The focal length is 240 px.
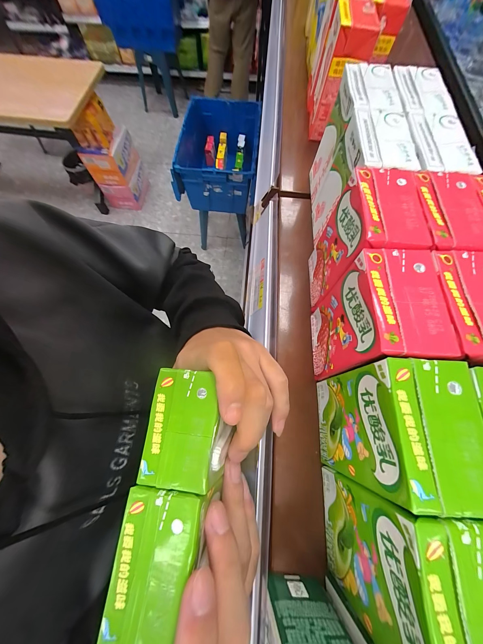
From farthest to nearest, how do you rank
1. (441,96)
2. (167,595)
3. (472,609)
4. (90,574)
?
(90,574)
(441,96)
(167,595)
(472,609)

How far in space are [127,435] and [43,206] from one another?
0.778 ft

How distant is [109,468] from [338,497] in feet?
0.665

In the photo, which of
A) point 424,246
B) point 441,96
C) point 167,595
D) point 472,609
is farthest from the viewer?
point 441,96

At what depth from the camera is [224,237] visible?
2.109 metres

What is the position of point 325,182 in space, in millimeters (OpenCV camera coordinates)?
(86, -143, 242)

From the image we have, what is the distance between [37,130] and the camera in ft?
5.455

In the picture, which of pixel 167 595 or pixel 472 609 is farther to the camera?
pixel 167 595

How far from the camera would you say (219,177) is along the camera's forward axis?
1220mm

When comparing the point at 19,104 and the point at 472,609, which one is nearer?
the point at 472,609

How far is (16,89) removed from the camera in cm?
122.5

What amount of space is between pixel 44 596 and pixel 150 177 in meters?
2.712

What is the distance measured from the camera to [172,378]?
145mm

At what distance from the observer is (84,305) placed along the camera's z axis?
244 mm

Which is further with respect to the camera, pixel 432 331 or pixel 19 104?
pixel 19 104

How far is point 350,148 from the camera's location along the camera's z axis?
0.188 metres

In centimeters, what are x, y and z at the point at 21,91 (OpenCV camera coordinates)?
(-114.8, -120.3, 123.3)

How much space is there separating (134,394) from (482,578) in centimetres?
27.5

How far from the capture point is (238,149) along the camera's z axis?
5.406 feet

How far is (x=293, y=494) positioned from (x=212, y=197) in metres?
1.463

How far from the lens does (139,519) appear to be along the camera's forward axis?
0.122 m

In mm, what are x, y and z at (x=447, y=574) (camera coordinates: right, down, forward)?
(76, 93, 87)

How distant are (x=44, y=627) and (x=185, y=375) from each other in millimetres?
265
